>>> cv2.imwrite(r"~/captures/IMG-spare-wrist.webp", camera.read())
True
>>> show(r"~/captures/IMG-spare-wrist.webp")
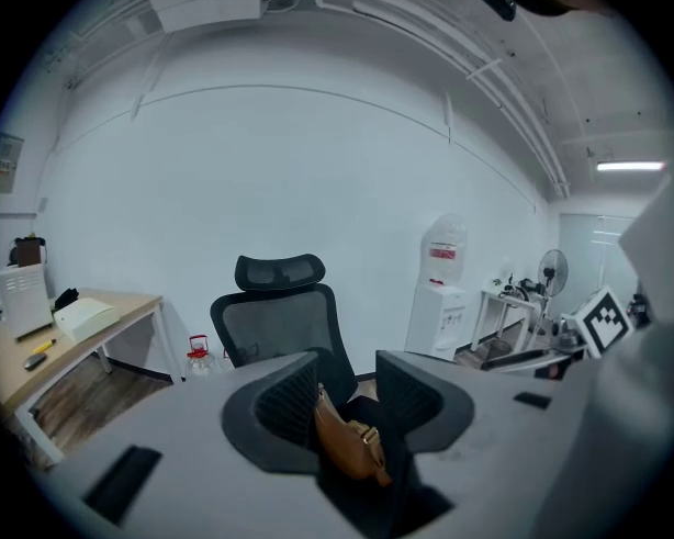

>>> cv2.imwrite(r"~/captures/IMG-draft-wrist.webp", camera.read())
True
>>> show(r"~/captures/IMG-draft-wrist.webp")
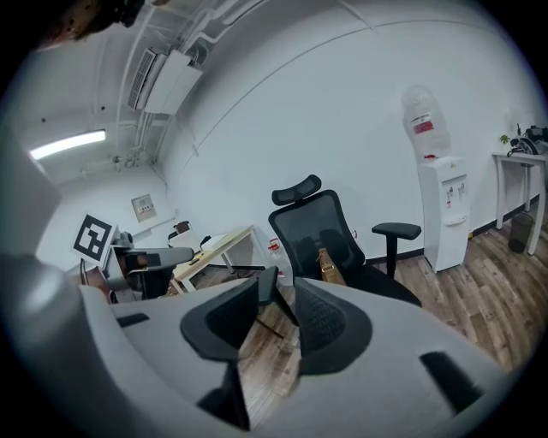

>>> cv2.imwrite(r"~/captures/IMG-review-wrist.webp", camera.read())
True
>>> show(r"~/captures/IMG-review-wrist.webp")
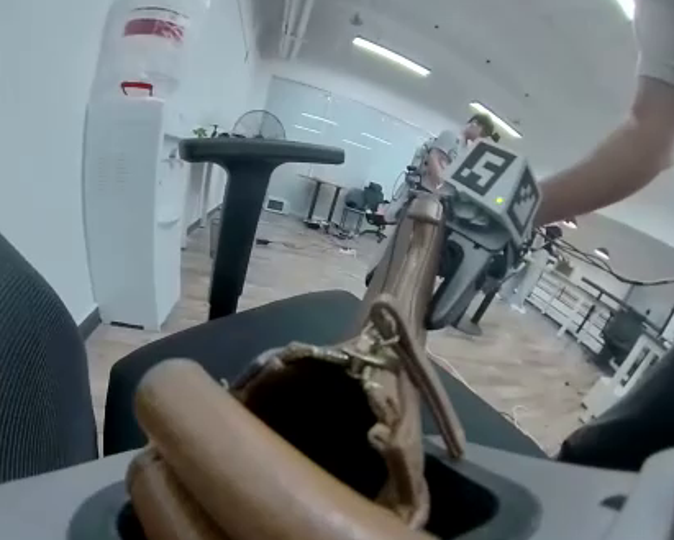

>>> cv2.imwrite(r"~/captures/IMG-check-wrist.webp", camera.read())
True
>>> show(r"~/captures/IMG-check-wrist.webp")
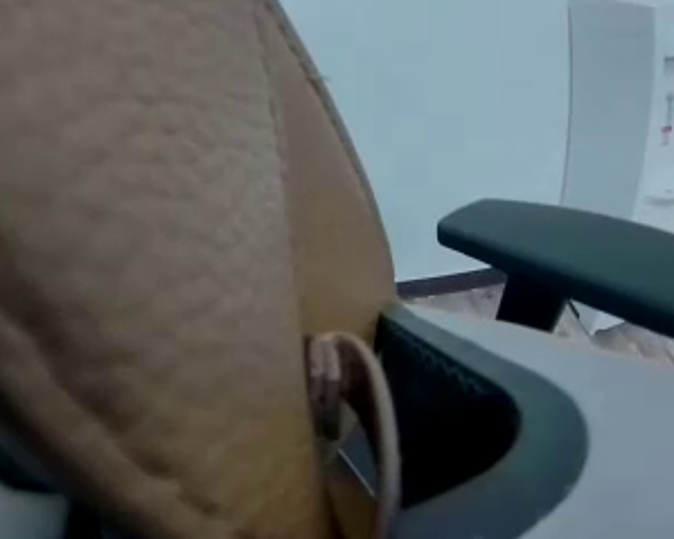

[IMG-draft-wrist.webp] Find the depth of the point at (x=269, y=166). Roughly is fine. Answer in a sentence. The depth at the point at (x=269, y=166) is 1273 mm.
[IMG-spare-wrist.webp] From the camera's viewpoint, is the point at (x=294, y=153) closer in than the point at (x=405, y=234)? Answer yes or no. yes
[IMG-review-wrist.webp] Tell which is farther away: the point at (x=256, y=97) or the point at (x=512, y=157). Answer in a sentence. Between the point at (x=512, y=157) and the point at (x=256, y=97), the one that lies farther from the camera is the point at (x=256, y=97).
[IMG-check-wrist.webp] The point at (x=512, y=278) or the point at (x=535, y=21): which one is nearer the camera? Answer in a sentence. Measured from the camera, the closer of the point at (x=512, y=278) and the point at (x=535, y=21) is the point at (x=512, y=278).
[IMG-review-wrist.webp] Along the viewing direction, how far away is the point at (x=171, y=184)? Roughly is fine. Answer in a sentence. The estimated depth of the point at (x=171, y=184) from the camera is 802 mm.
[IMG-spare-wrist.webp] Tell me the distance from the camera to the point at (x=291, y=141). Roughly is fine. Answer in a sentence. Relative to the camera, the point at (x=291, y=141) sits at a depth of 828 mm.
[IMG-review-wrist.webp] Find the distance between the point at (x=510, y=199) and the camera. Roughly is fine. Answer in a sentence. The point at (x=510, y=199) lies at roughly 197 mm from the camera.
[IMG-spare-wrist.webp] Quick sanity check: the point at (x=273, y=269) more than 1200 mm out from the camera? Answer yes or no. no
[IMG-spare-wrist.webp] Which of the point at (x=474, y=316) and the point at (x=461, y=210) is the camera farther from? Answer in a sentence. Of the point at (x=474, y=316) and the point at (x=461, y=210), the one farther from the camera is the point at (x=474, y=316).
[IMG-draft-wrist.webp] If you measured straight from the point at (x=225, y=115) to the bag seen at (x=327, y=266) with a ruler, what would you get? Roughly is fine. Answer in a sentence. Measured point to point, the point at (x=225, y=115) and the bag seen at (x=327, y=266) are 1830 mm apart.
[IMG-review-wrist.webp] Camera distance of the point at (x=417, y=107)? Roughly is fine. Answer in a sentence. From where the picture was taken, the point at (x=417, y=107) is about 4489 mm away.
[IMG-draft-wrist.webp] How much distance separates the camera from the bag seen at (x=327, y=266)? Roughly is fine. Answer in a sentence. The camera's distance to the bag seen at (x=327, y=266) comes out to 449 mm.
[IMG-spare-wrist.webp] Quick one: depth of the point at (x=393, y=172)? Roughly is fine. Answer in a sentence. The depth at the point at (x=393, y=172) is 1004 mm.
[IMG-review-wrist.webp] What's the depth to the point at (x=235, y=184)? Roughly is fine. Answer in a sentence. The point at (x=235, y=184) has a depth from the camera of 316 mm.
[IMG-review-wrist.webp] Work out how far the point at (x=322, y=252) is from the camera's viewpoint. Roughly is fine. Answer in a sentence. From where the picture was taken, the point at (x=322, y=252) is about 2786 mm away.
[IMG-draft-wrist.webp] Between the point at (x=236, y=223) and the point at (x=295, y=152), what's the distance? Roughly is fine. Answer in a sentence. Between the point at (x=236, y=223) and the point at (x=295, y=152), the distance is 1208 mm.
